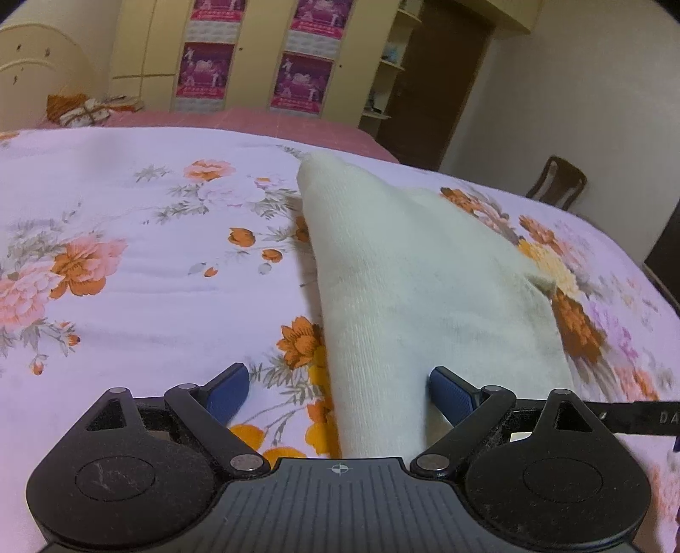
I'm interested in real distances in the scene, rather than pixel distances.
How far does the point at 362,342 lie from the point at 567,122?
271.0 cm

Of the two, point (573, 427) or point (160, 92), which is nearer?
point (573, 427)

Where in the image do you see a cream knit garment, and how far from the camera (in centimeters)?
[417, 289], 16.1 centimeters

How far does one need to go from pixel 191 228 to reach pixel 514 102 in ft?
10.284

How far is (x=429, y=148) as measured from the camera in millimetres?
3010

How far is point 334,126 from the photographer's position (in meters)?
1.798

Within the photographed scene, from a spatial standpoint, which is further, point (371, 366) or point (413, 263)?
point (413, 263)

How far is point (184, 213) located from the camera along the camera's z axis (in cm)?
22.6

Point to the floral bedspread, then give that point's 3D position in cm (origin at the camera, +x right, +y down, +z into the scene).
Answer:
(128, 264), at (-13.5, -1.9, 16.9)

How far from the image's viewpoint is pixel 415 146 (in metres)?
2.956

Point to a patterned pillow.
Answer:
[85,109]

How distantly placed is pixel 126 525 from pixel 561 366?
0.230 metres

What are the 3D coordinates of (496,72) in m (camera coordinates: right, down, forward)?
(1.560, -2.237, 2.319)

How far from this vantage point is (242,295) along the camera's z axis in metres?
0.178

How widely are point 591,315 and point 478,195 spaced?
0.278 metres

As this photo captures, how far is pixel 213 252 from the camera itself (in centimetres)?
19.9

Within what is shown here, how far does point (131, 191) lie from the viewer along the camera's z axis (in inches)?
9.13

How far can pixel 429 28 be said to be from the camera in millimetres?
2076

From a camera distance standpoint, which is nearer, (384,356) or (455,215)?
(384,356)

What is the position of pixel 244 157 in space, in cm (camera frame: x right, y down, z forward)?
(-11.5, -16.4, 34.2)

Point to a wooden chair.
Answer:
[556, 180]
